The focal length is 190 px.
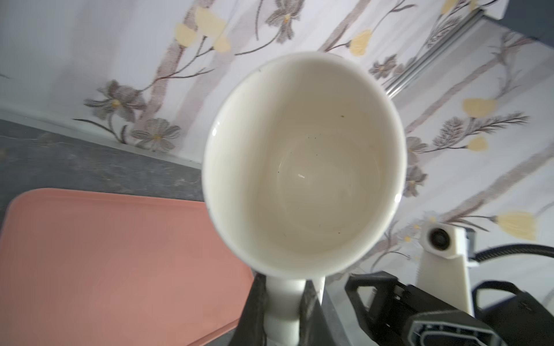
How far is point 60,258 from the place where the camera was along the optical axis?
0.265 metres

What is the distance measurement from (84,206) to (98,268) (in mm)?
102

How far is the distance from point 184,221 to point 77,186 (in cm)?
18.7

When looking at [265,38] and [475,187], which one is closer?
[265,38]

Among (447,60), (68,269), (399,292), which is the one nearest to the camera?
(399,292)

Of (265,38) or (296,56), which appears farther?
(265,38)

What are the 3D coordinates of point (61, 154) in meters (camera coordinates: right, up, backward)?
(-0.396, 0.028, -0.343)

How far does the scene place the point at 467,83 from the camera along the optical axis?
0.650 meters

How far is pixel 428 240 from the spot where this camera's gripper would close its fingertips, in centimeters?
20.2

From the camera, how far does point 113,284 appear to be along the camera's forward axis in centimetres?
28.9

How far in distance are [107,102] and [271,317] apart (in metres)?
0.527

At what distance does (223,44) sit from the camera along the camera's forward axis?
424 mm

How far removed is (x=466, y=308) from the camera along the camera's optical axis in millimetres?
178

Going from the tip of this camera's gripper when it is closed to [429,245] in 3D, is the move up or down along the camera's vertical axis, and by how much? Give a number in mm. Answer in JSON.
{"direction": "down", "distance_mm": 26}

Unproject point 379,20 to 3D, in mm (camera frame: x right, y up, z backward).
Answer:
(272, 399, -549)

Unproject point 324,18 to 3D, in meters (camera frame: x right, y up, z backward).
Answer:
(0.101, 0.355, -0.479)

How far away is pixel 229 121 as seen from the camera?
0.248 feet

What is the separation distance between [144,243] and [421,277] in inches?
16.84

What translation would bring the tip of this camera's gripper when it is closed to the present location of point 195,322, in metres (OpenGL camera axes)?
(-0.154, -0.198, -0.244)

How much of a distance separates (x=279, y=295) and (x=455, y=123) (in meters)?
0.837

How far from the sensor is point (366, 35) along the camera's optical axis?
1.862ft

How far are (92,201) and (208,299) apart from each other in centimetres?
26.4

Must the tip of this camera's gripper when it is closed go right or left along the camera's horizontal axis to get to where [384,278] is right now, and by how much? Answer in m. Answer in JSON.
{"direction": "right", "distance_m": 0.112}

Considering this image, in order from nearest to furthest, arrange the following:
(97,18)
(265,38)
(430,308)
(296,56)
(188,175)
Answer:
(296,56) → (430,308) → (97,18) → (265,38) → (188,175)

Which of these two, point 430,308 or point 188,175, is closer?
point 430,308

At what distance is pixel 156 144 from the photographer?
51.8 cm

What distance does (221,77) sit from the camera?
0.474 metres
